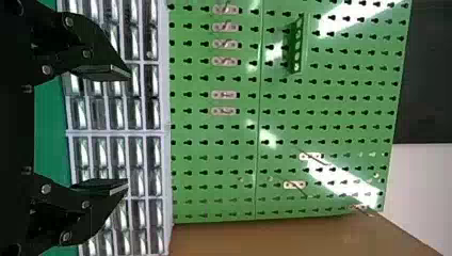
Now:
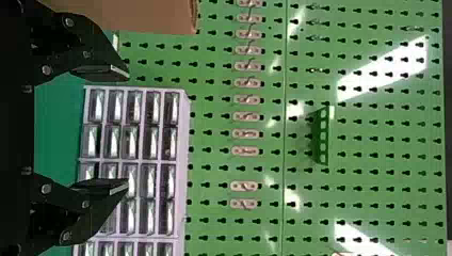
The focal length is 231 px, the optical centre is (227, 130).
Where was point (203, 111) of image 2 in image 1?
[182, 21]
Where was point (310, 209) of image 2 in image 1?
[283, 116]
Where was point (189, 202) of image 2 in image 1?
[172, 110]
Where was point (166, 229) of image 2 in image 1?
[153, 124]
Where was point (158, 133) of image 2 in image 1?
[138, 34]
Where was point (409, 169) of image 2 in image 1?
[371, 79]
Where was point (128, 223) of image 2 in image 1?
[117, 119]
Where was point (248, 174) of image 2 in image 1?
[228, 84]
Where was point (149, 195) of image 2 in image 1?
[135, 94]
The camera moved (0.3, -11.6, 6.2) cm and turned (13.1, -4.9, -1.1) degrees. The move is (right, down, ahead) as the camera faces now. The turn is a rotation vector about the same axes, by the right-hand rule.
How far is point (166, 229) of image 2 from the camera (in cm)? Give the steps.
Same point in image 1: (153, 124)
Lens distortion: small
With the camera's turn undone = (153, 124) rotated by (-13.1, 4.9, 1.1) degrees = (173, 176)
Disparity in y = 176 - 229 = -53 px
Pixels from centre = 176 - 130 = 46 px
Depth = (focal length × move down - pixels from centre × move ahead) / disparity = (231 × (-11.6) - 46 × 6.2) / (-53) = (-2679.6 - 285.2) / (-53) = -2964.8 / (-53) = 55.9 cm
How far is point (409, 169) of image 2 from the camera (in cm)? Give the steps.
Same point in image 1: (371, 79)
Lens distortion: small
With the camera's turn undone = (371, 79) rotated by (-13.1, 4.9, 1.1) degrees = (397, 134)
Disparity in y = 134 - 169 = -35 px
Pixels from centre = 134 - 130 = 4 px
Depth = (focal length × move down - pixels from centre × move ahead) / disparity = (231 × (-11.6) - 4 × 6.2) / (-35) = (-2679.6 - 24.8) / (-35) = -2704.4 / (-35) = 77.3 cm
